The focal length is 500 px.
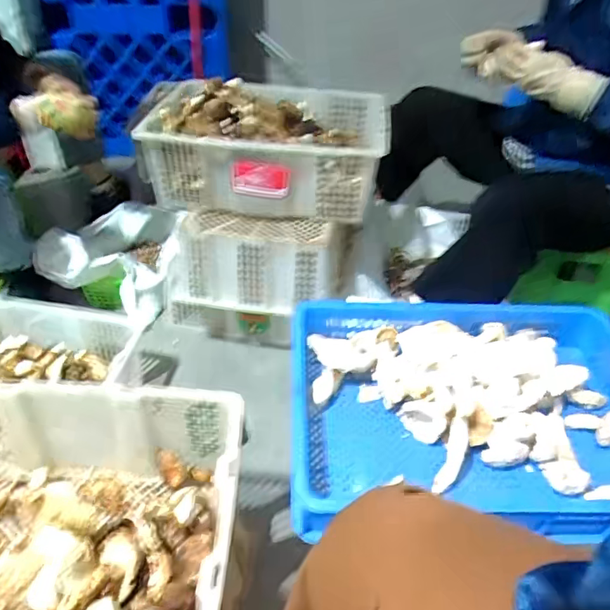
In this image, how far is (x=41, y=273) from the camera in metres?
1.185

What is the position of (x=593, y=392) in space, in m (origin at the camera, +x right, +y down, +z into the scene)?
(0.506, 0.154, 0.870)

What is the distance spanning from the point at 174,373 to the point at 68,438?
400 mm

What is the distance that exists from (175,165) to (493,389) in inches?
28.22

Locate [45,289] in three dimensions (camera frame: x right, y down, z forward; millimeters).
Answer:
(-668, -40, 1279)

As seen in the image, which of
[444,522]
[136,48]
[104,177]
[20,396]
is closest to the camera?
[444,522]

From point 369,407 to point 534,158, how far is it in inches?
25.28

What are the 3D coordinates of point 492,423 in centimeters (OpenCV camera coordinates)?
(29.5, 18.6, 78.3)

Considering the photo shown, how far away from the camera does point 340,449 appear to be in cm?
80.4

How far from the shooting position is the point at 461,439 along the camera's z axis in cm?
74.5

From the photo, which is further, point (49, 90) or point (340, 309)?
point (49, 90)

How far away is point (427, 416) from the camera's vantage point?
0.791m

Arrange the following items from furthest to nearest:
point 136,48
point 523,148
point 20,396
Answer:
point 136,48
point 523,148
point 20,396

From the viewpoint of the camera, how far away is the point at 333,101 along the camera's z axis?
3.540 feet

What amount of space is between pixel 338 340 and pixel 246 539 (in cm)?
37.7

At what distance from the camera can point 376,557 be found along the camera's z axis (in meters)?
0.375

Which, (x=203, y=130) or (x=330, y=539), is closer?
(x=330, y=539)

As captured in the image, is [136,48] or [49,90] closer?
[49,90]

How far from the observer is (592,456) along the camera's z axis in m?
0.799

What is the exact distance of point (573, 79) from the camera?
914 millimetres

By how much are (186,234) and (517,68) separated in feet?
2.249

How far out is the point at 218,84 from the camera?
101.0 cm

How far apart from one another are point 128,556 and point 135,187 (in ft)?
4.349
